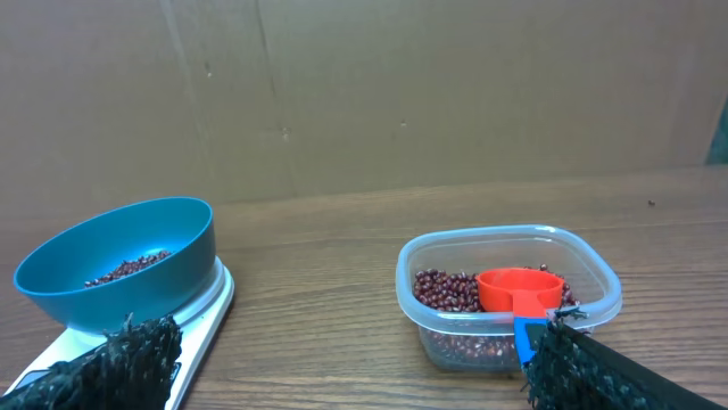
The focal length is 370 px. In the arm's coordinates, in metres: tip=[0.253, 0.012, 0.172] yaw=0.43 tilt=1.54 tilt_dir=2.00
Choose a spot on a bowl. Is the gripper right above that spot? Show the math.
Bowl: at (165, 223)
Going straight down, the gripper lands: below the image
Gap right in the image ≈ -0.244 m
Gap up in the image ≈ 0.303 m
Image right, in the arm's axes = (cos(yaw), sin(yaw)) = (cos(0.43), sin(0.43)) = (0.909, 0.417)
Image up, in the arm's axes = (-sin(yaw), cos(yaw)) = (-0.417, 0.909)
Move = gap right · image right + gap up · image up = -0.244 · (0.909, 0.417) + 0.303 · (-0.417, 0.909) = (-0.348, 0.174) m
Target = tip + move = (0.253, 0.012) + (-0.348, 0.174) = (-0.095, 0.186) m
Length of the move = √((-0.348)² + 0.174²) = 0.389 m
Lined up (within 0.02 m)? 0.389 ≥ 0.02, so no
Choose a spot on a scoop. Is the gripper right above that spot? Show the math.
Scoop: at (506, 290)
Going straight down, the gripper lands: below the image
Gap right in the image ≈ 0.094 m
Gap up in the image ≈ 0.146 m
Image right, in the arm's axes = (cos(yaw), sin(yaw)) = (cos(0.43), sin(0.43)) = (0.909, 0.417)
Image up, in the arm's axes = (-sin(yaw), cos(yaw)) = (-0.417, 0.909)
Move = gap right · image right + gap up · image up = 0.094 · (0.909, 0.417) + 0.146 · (-0.417, 0.909) = (0.025, 0.172) m
Target = tip + move = (0.253, 0.012) + (0.025, 0.172) = (0.278, 0.184) m
Length of the move = √(0.025² + 0.172²) = 0.174 m
Lined up (within 0.02 m)? 0.174 ≥ 0.02, so no
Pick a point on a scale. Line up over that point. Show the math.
Scale: at (200, 314)
Going straight down, the gripper lands: below the image
Gap right in the image ≈ -0.175 m
Gap up in the image ≈ 0.200 m
Image right, in the arm's axes = (cos(yaw), sin(yaw)) = (cos(0.43), sin(0.43)) = (0.909, 0.417)
Image up, in the arm's axes = (-sin(yaw), cos(yaw)) = (-0.417, 0.909)
Move = gap right · image right + gap up · image up = -0.175 · (0.909, 0.417) + 0.200 · (-0.417, 0.909) = (-0.242, 0.109) m
Target = tip + move = (0.253, 0.012) + (-0.242, 0.109) = (0.011, 0.121) m
Length of the move = √((-0.242)² + 0.109²) = 0.265 m
Lined up to begin with (within 0.02 m)? 0.265 ≥ 0.02, so no
